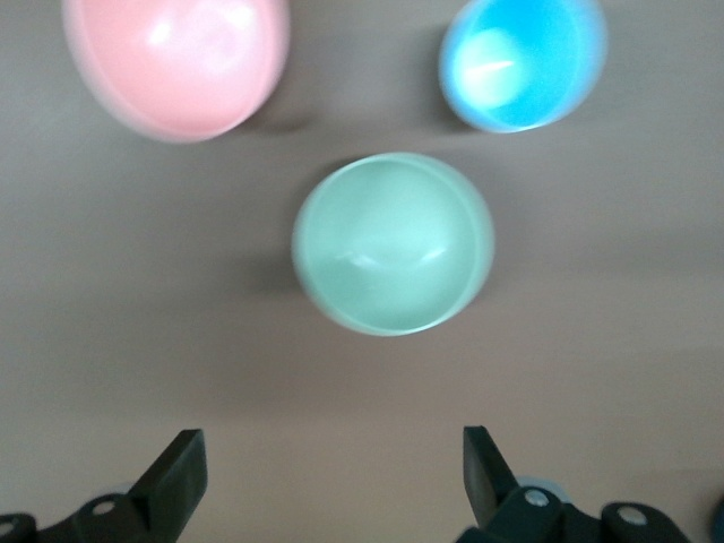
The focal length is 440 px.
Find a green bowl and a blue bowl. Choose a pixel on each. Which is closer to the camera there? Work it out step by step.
Green bowl: at (393, 242), depth ≈ 35.0 cm
Blue bowl: at (522, 61), depth ≈ 28.4 cm
Comparison: 28.4 < 35.0
Closer: blue bowl
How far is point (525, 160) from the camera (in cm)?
33.2
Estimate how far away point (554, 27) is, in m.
0.248
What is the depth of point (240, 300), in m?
0.394
